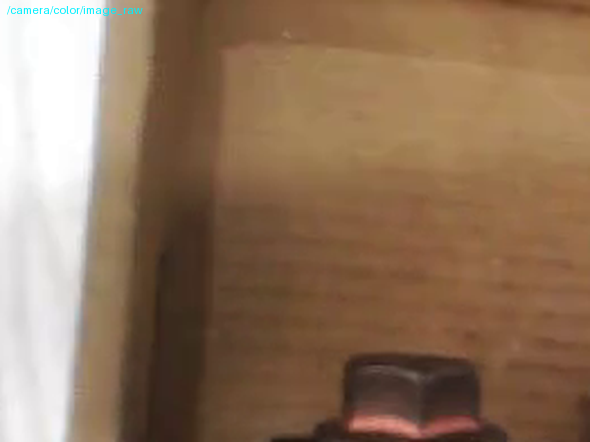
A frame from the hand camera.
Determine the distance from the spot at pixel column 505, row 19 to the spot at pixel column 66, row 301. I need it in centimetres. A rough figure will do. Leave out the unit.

8

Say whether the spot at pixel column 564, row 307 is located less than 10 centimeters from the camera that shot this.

nope

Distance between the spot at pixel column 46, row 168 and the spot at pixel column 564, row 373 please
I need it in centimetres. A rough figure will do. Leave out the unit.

8

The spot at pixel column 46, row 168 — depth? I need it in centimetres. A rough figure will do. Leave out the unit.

17

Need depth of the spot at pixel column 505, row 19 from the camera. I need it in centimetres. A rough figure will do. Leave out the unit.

18

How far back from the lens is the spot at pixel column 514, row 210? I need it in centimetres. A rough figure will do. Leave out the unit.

17

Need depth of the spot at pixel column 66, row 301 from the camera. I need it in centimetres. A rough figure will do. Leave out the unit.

16

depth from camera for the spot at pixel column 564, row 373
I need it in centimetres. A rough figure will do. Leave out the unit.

16

